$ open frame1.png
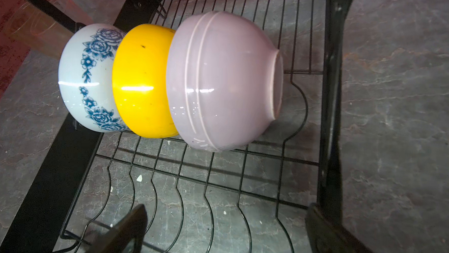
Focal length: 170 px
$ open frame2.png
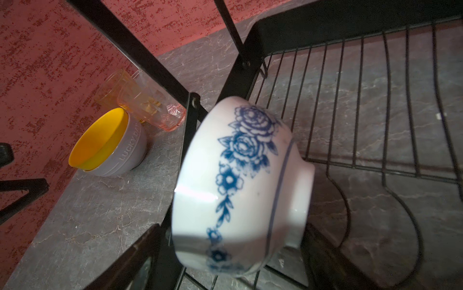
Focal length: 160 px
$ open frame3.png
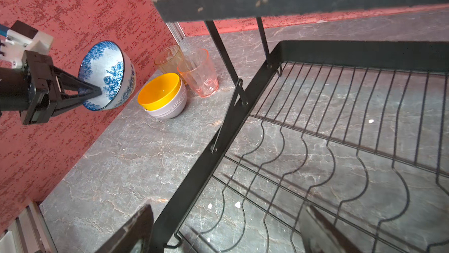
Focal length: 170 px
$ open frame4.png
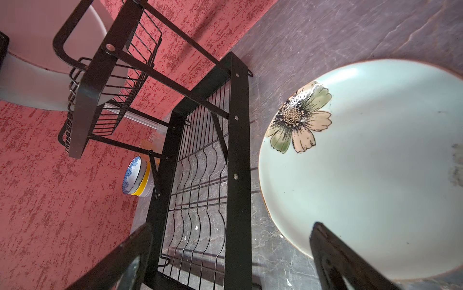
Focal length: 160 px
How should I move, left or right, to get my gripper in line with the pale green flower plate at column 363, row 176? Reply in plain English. Right, as far as I can tell.
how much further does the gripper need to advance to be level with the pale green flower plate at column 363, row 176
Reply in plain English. Estimated 7.0 cm.
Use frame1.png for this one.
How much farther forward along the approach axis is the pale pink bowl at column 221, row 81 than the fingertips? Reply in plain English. About 4.3 cm.
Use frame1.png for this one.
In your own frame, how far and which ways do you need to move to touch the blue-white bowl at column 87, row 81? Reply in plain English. Looks like 12.1 cm to the left, 4.6 cm up and 9.1 cm forward.
